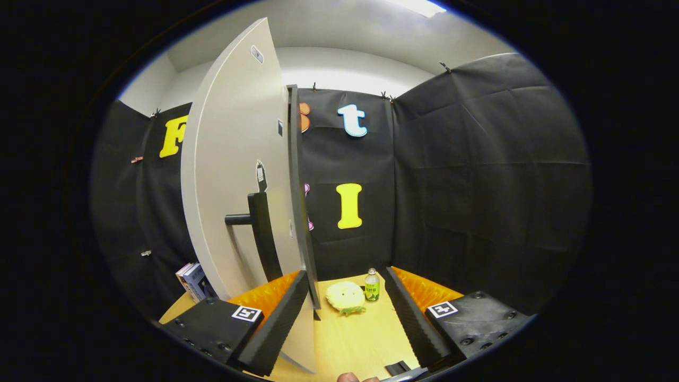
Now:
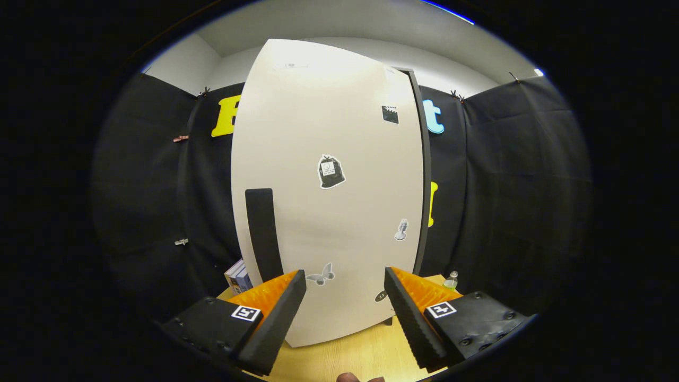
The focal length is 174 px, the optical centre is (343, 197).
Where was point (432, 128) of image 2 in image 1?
[353, 132]
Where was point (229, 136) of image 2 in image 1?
[173, 156]
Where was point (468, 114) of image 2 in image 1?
[396, 113]
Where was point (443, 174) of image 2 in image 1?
[367, 175]
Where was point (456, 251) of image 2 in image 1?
[395, 248]
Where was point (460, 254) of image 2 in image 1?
[399, 251]
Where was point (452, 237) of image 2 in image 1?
[386, 235]
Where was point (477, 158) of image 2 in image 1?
[404, 156]
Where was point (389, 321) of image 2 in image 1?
[316, 316]
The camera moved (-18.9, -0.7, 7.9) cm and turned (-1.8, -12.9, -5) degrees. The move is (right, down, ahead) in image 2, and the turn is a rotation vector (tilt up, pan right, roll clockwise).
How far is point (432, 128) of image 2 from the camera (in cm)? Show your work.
In image 1: (353, 132)
Lens distortion: too large to triangulate
Depth ≈ 81.1 cm
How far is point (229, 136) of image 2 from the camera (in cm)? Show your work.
In image 1: (173, 156)
Lens distortion: too large to triangulate
Depth ≈ 70.7 cm
